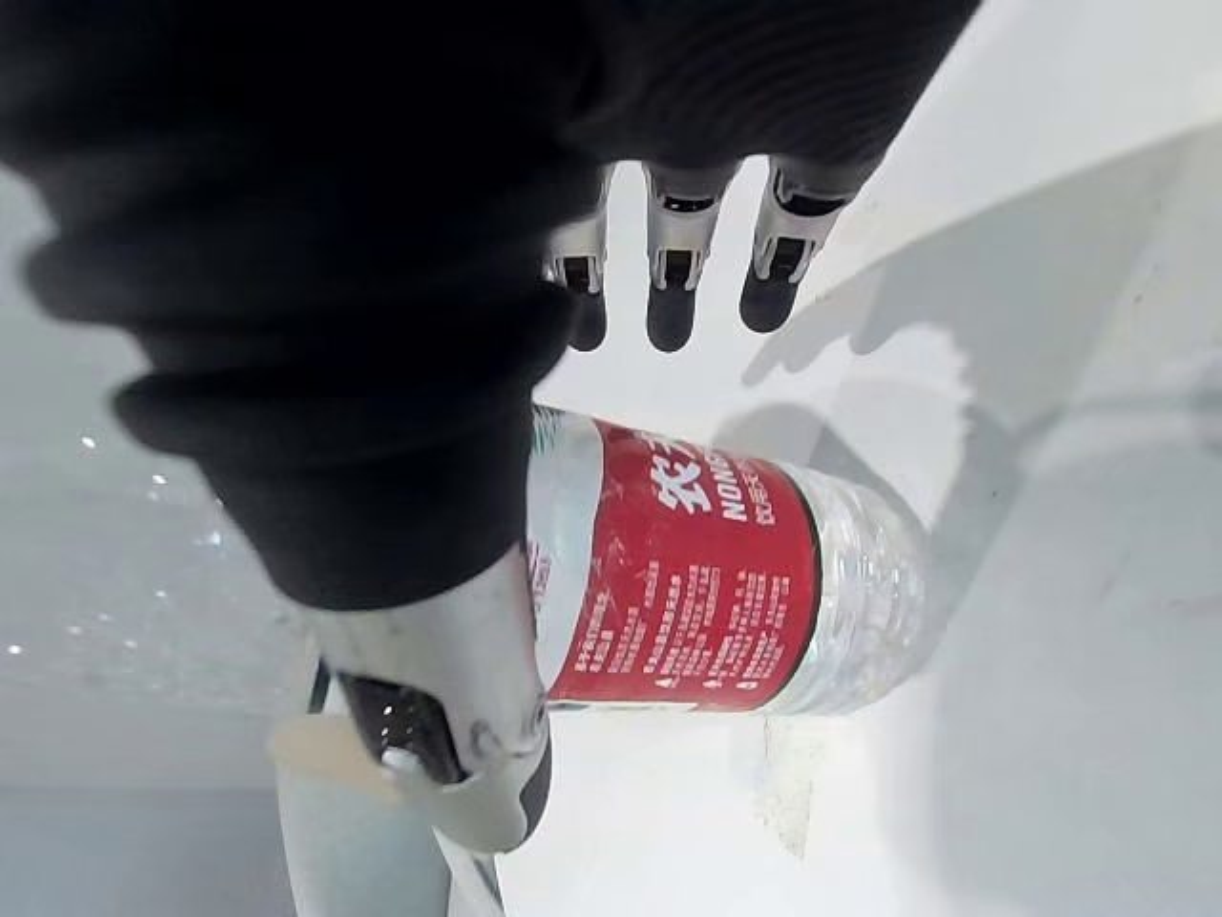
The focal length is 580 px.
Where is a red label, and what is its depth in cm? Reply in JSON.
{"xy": [701, 591], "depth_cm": 10.1}
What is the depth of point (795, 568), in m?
0.109
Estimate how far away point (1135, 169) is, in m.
0.104
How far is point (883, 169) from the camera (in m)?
0.161
